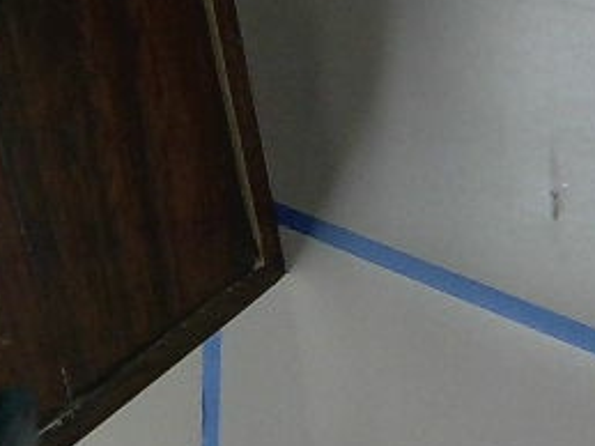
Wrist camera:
(1) Say whether pixel [393, 403] sits closer to the lens than pixel [472, 3] does.
Solution: no
(2) please estimate depth for pixel [308, 145]
No need to be exact. Say it as you would aloud.
Solution: thirty-nine centimetres
(3) Please report the distance between the lens and pixel [476, 433]. No need to be exact. Say it as you would aloud.
Solution: forty centimetres
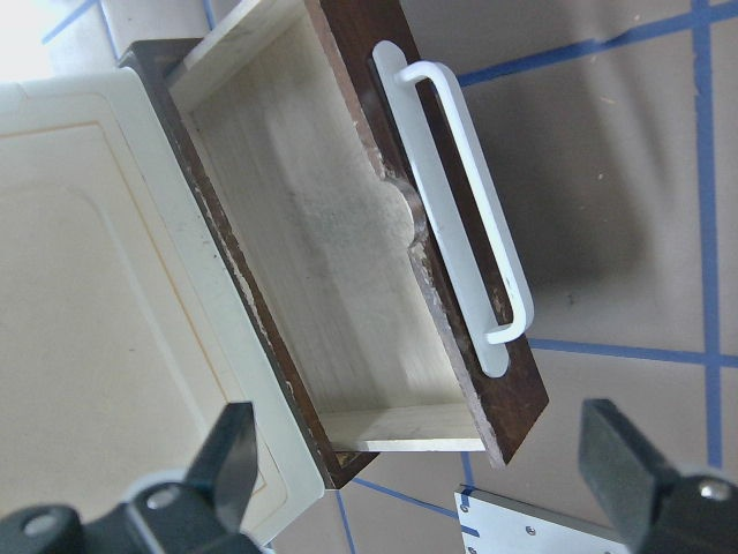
(4) Say whether pixel [153, 139] sits closer to the lens than pixel [533, 339] does.
Solution: yes
(5) please estimate depth for pixel [15, 173]
No need to be exact. Say it as you would aloud.
Solution: thirty centimetres
(6) Please report the distance between the lens and pixel [569, 367]. No need to be exact. Say it as you would aloud.
Solution: forty-seven centimetres
